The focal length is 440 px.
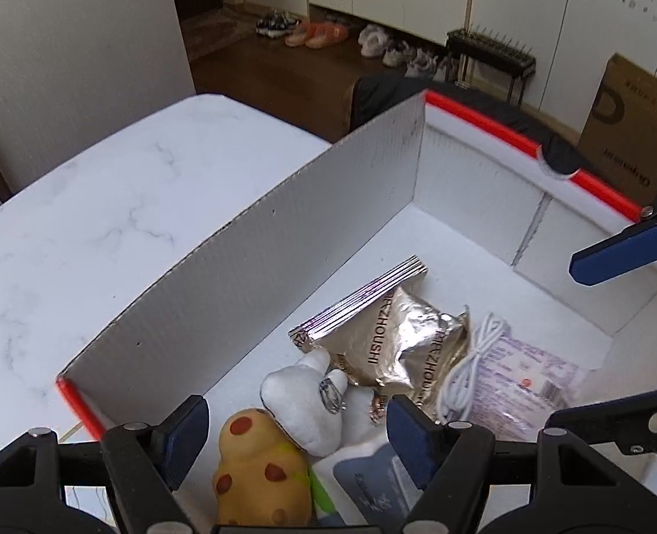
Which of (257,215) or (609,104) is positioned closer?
(257,215)

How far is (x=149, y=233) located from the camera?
345mm

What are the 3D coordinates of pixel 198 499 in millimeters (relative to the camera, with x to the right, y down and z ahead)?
(-70, 127, 208)

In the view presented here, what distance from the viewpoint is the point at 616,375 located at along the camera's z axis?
0.22m

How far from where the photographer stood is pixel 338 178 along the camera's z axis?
25.3 cm

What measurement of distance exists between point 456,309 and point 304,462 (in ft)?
0.51

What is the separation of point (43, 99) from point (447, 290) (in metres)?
1.05

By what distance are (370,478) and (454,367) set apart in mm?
79

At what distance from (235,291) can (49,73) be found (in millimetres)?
990

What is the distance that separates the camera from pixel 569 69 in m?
1.40

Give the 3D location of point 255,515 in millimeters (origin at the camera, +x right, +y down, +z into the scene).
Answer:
(-31, 107, 166)

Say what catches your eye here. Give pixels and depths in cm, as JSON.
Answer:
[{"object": "crumpled silver foil packet", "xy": [385, 343], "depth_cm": 24.0}, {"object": "white plush toy", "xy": [303, 407], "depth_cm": 20.2}, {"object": "yellow spotted toy", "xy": [259, 474], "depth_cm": 18.1}]

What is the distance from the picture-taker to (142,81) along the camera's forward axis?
1.05 meters

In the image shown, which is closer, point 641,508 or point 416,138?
point 641,508

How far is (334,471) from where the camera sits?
0.19 meters

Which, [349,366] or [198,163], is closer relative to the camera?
[349,366]

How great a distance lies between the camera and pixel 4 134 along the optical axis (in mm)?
820

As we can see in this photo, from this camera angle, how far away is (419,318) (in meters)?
0.24
